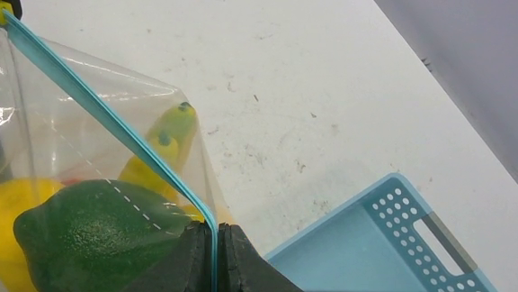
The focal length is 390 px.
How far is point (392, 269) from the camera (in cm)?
51.4
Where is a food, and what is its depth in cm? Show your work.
Pixel: (99, 233)
Endpoints: (31, 276), (162, 196)
Size in the image = sqrt((162 - 31)^2 + (276 - 196)^2) = 153 px
Real size: about 6.5 cm
Depth = focal length * real size / size in the image = 390 * 6.5 / 153 = 16.6 cm
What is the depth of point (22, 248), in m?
0.17
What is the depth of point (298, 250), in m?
0.49
